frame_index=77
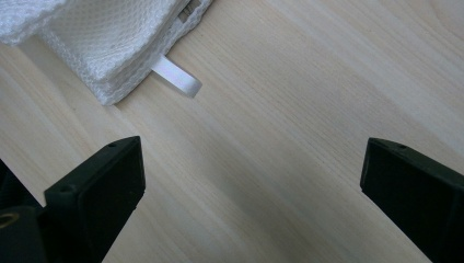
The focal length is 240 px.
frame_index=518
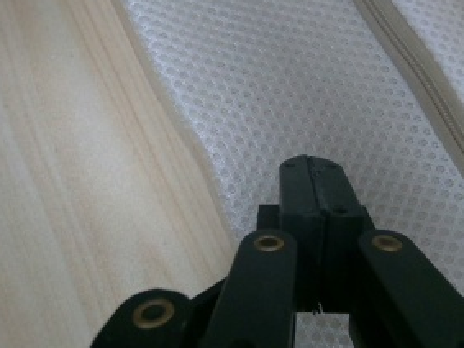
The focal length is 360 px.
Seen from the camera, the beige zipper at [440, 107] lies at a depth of 10 centimeters.
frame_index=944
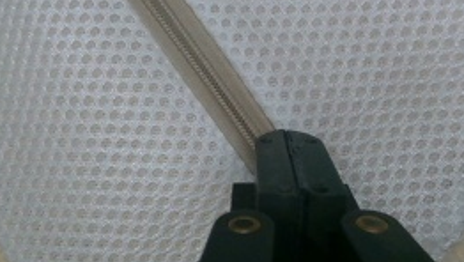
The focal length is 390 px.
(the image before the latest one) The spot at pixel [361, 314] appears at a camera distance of 7 centimeters.
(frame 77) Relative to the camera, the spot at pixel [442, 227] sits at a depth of 6 centimeters.
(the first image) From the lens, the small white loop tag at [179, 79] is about 14 centimeters away.
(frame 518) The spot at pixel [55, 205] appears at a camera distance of 11 centimeters.
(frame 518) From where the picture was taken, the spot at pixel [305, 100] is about 10 centimeters away.
